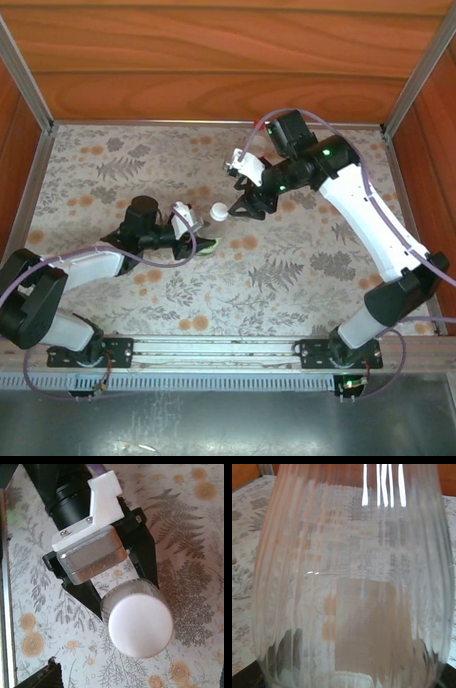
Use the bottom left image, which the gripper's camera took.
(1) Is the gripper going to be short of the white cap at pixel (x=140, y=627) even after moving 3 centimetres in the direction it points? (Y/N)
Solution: Y.
